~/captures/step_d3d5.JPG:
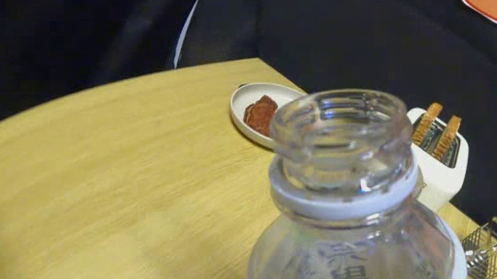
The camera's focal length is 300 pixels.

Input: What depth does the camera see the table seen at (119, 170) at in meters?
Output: 0.407 meters
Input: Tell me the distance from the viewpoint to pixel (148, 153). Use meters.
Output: 0.447 meters
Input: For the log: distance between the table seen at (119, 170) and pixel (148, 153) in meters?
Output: 0.057 meters
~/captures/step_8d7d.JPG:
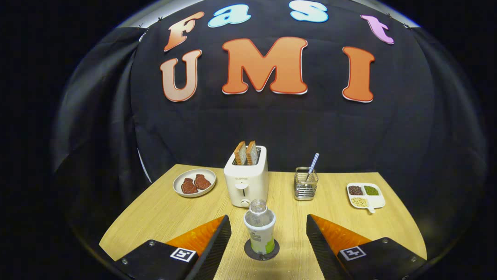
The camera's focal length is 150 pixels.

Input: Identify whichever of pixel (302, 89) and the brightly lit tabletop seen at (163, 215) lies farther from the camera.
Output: pixel (302, 89)
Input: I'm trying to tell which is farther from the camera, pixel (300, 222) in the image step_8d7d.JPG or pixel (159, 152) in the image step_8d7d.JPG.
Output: pixel (159, 152) in the image step_8d7d.JPG
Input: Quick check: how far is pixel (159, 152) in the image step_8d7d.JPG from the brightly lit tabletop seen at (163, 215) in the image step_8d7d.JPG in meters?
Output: 0.591 meters
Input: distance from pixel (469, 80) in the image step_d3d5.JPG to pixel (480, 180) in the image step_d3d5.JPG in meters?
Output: 0.232 meters
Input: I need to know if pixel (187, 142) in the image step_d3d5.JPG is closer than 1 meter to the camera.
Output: yes
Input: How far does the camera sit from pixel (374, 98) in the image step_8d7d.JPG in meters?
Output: 0.438 meters
